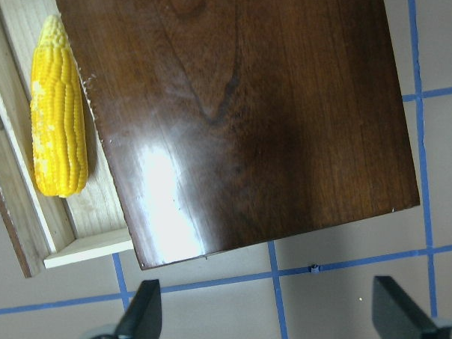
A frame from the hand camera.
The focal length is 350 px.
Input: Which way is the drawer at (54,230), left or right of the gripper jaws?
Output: Left
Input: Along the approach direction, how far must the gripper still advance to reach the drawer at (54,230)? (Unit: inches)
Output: 8.7 in
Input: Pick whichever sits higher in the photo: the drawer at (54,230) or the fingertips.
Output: The drawer at (54,230)
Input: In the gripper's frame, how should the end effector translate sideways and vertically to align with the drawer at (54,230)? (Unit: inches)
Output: Left 8.6 in and down 1.8 in
